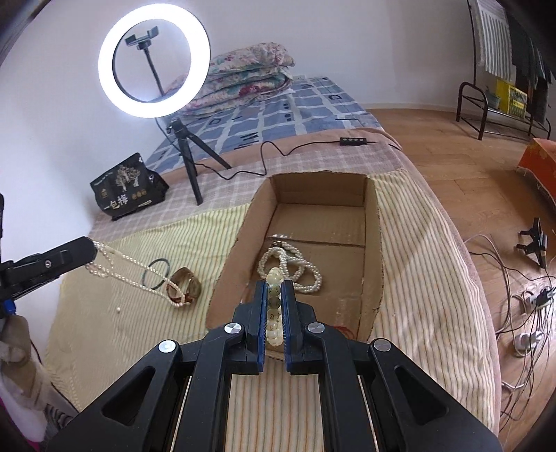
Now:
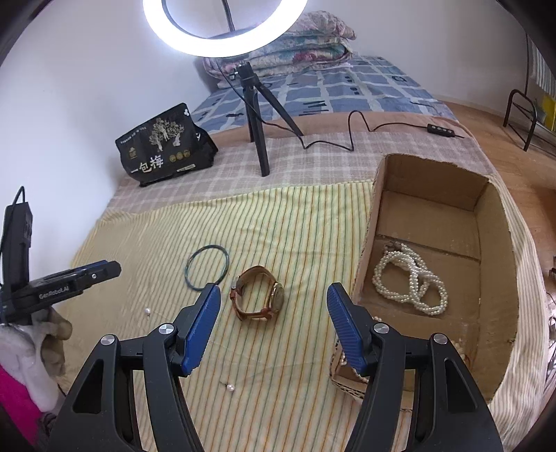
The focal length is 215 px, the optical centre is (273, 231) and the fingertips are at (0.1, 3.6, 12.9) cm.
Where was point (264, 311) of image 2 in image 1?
[185, 297]
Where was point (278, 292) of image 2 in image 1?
[194, 284]
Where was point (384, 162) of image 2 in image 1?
[269, 183]
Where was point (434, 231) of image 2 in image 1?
[317, 228]
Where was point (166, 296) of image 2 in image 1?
[131, 297]
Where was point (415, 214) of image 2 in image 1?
[302, 218]
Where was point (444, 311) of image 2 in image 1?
[318, 289]
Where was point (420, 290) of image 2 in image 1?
[295, 274]
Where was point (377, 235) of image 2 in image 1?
[266, 238]
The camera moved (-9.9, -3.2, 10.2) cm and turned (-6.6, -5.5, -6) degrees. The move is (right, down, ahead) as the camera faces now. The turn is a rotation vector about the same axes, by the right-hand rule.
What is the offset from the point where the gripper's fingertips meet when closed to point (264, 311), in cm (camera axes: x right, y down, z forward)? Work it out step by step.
Same point in image 1: (185, 297)
Lens distortion: too large to triangulate
Estimated depth ≈ 20.2 cm
Right of the camera ≈ -0.9 cm
Down from the camera ≈ 7.9 cm
Offset = (right, down, depth) − fingertips = (-0.9, 7.9, 20.2) − (0.1, 3.6, 12.9) = (-1.0, 4.3, 7.3) cm
Would closing now pinch that exact spot? no
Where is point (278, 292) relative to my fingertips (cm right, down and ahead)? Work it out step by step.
Same point in image 1: (194, 284)
Lens distortion: too large to triangulate
Estimated depth ≈ 21.5 cm
Right of the camera ≈ 0.5 cm
Down from the camera ≈ 6.3 cm
Offset = (right, down, depth) − fingertips = (0.5, 6.3, 21.5) − (0.1, 3.6, 12.9) = (0.4, 2.7, 8.6) cm
Would closing now pinch that exact spot? no
